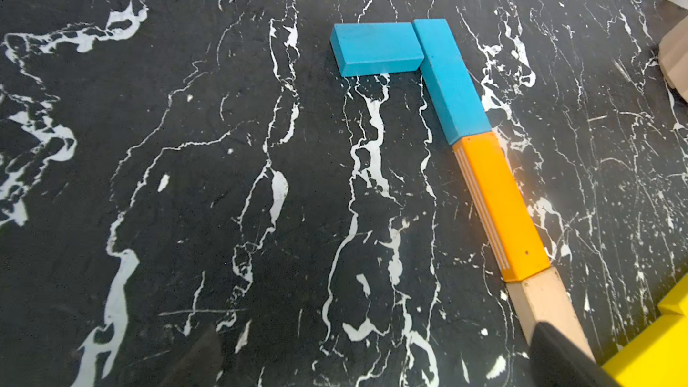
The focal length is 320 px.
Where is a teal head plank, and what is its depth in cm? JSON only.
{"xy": [374, 47], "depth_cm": 21.3}
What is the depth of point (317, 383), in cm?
14.7
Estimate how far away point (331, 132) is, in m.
0.197
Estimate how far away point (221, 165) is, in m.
0.169
